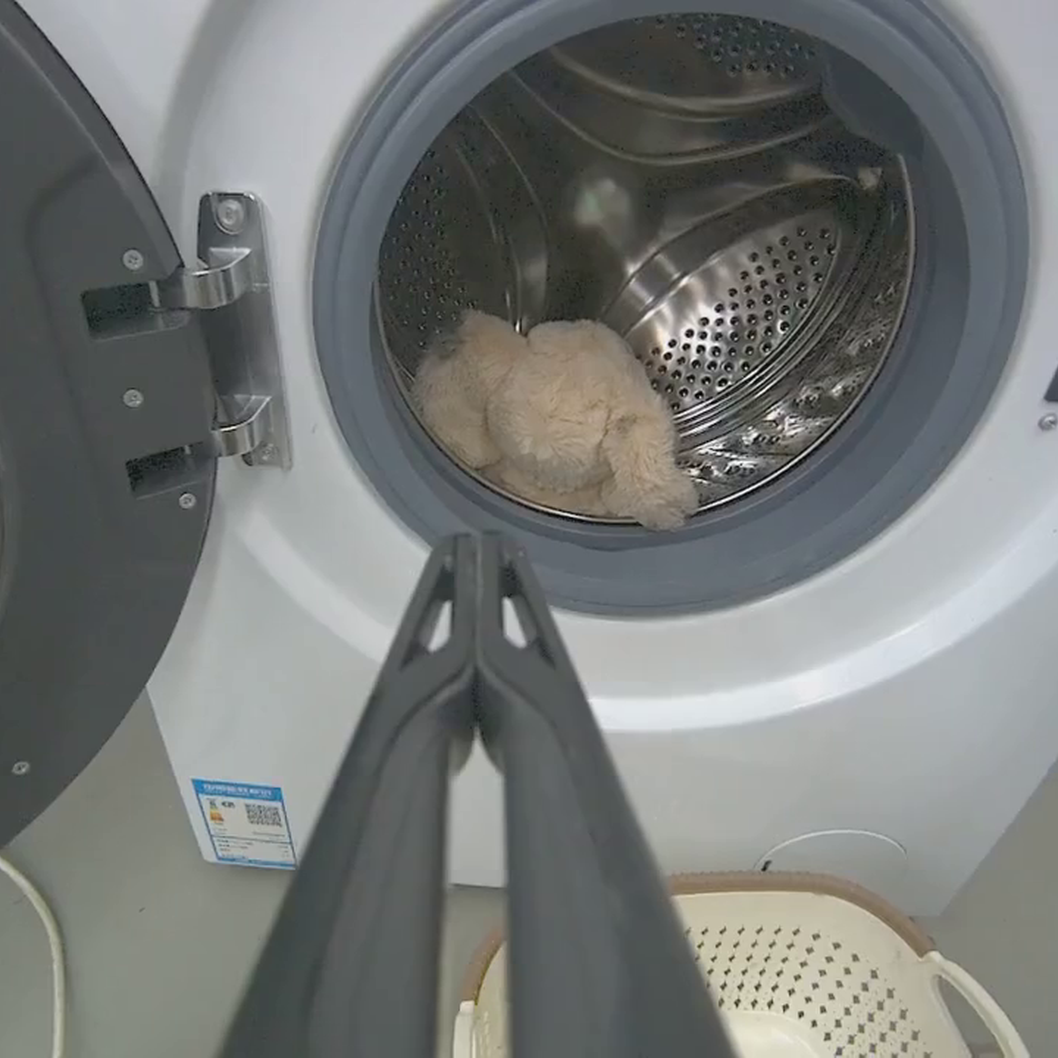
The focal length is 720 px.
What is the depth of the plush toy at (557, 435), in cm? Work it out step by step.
Actual size ≈ 12.7 cm
Opposite edges: (544, 504), (580, 321)
Size in the image = √((580 − 544)² + (504 − 321)²) = 187 px
Depth = focal length × actual size / size in the image = 720 × 12.7 / 187 = 48.9 cm
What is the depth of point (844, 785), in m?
0.48
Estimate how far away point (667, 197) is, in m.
0.66
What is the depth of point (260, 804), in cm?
54.1
